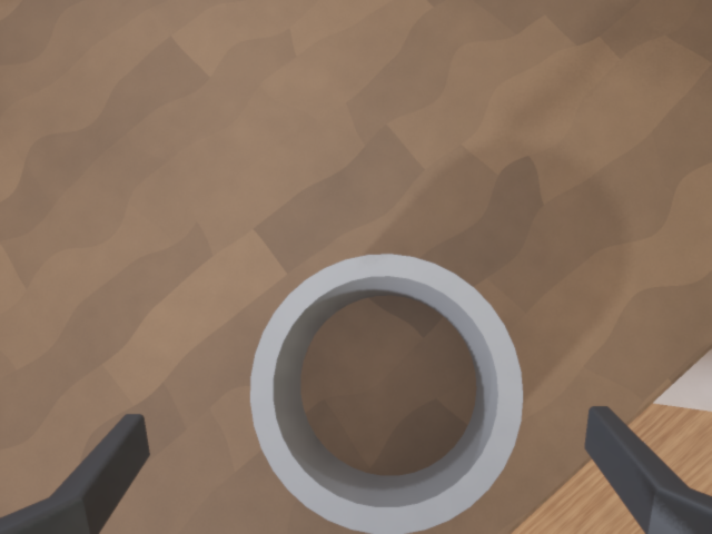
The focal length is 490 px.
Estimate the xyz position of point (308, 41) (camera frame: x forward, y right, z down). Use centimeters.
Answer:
(25.0, -2.4, -11.4)

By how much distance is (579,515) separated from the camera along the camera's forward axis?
0.81 m

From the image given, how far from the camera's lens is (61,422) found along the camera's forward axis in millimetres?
223

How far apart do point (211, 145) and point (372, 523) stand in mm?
183

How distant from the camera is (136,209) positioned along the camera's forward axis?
0.789 ft

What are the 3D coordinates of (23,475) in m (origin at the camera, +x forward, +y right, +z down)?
(0.219, -0.148, 0.093)

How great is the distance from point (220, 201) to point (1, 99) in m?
0.14

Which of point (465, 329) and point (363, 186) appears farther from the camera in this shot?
point (363, 186)

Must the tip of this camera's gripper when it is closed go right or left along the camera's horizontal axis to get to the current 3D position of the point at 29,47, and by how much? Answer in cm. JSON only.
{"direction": "left", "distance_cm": 17.7}

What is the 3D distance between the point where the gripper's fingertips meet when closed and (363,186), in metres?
0.14

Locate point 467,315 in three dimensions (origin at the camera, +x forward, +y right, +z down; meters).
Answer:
(0.170, 0.039, 0.017)

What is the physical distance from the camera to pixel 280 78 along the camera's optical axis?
248 millimetres

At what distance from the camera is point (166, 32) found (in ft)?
0.85

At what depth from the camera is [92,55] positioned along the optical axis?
0.26 metres

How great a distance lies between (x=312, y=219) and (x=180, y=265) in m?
0.07

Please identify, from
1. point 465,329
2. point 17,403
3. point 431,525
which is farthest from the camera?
point 17,403

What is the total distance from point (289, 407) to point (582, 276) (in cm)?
13.6

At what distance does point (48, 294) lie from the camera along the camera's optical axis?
0.24 meters

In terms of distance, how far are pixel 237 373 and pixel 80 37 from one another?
0.20m

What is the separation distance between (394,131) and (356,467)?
0.15m

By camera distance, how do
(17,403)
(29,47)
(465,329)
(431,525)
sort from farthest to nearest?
(29,47) > (17,403) > (465,329) > (431,525)

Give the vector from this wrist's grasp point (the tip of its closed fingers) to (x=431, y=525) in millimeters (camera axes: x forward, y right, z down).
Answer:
(35, 21, 41)

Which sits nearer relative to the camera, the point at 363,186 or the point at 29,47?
the point at 363,186

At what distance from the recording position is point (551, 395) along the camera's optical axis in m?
0.21

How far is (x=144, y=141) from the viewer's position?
0.812ft

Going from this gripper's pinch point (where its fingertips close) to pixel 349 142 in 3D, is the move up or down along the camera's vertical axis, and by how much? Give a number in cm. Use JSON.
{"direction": "up", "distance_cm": 10.1}
